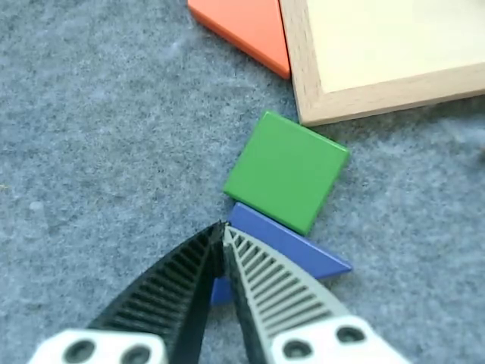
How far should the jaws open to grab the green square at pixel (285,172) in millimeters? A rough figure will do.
35 mm
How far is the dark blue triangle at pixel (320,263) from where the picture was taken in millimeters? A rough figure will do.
121 mm
